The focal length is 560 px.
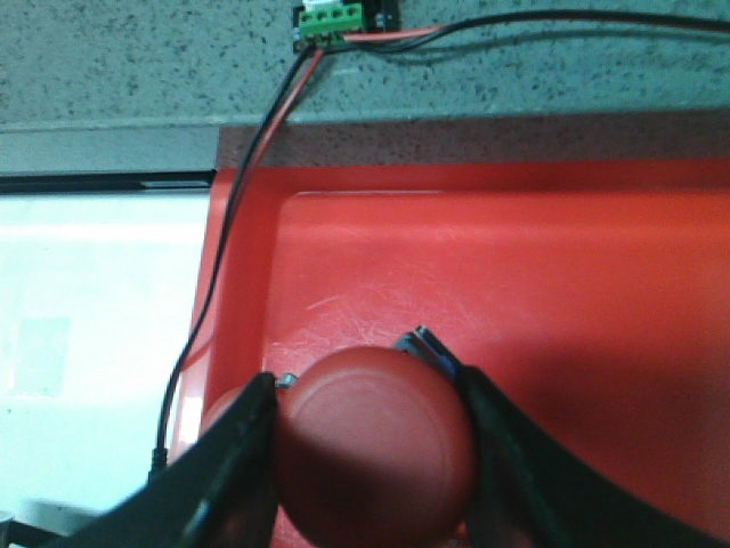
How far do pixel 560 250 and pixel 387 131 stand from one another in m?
0.11

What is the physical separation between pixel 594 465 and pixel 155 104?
8.67 inches

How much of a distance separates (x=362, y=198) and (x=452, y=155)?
7.7cm

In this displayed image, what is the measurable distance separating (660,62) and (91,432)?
29.0 cm

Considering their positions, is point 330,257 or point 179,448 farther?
point 330,257

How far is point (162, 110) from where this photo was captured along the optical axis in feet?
0.67

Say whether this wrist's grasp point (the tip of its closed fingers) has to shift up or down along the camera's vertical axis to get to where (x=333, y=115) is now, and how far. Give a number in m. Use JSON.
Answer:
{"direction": "up", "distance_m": 0.081}

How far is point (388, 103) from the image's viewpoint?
0.18m

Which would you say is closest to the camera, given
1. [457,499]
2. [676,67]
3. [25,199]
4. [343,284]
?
[457,499]

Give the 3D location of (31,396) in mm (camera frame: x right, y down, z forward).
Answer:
(-172, 71, 295)

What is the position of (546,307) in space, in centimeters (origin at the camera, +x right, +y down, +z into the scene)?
(8.1, 2.0, 24.7)

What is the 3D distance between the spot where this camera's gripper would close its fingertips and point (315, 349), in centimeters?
15.2

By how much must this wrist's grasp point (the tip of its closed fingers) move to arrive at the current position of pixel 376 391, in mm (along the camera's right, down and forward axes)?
(0, -11, -26)

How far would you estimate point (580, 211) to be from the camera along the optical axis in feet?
0.83

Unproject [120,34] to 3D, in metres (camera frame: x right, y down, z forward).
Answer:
(-0.092, -0.086, 0.217)

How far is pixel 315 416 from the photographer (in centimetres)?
9.1

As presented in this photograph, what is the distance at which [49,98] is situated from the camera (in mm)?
217

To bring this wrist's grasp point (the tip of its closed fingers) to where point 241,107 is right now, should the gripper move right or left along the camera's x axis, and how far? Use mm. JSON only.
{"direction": "left", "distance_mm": 45}

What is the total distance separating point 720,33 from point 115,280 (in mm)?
284

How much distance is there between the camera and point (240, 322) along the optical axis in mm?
262

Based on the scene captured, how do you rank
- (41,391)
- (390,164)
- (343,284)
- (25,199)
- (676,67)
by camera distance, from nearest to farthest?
(676,67) < (390,164) < (343,284) < (41,391) < (25,199)

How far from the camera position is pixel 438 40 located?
7.29 inches

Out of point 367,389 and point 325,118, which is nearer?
point 367,389

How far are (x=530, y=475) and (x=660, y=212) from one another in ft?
0.68

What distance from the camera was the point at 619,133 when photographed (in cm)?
18.3

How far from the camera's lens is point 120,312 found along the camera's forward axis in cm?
29.7

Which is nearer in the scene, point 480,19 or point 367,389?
point 367,389
